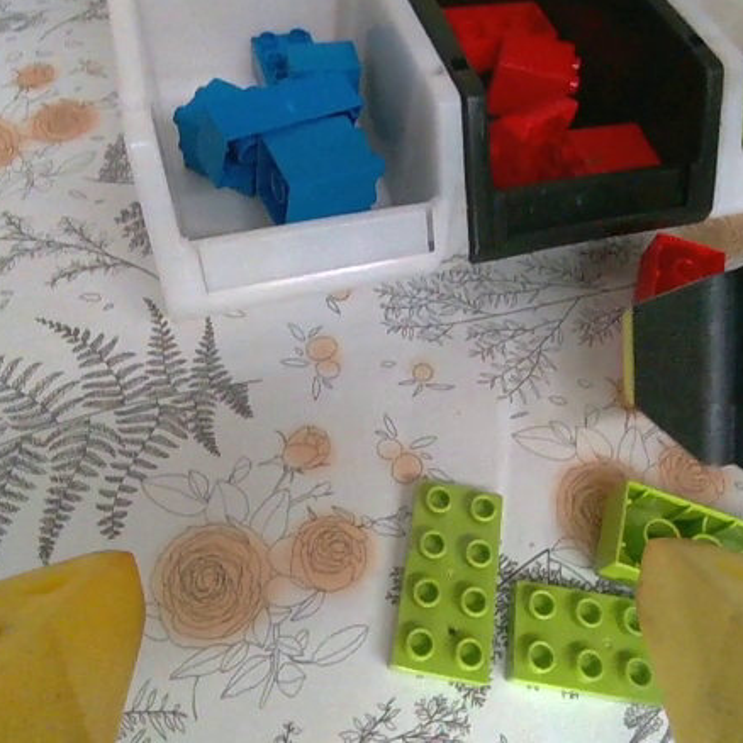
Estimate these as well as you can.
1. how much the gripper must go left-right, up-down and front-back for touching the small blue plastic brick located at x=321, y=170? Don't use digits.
left two centimetres, up two centimetres and forward eighteen centimetres
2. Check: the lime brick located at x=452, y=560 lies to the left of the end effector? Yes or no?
no
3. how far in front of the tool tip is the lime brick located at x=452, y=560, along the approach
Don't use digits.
ten centimetres
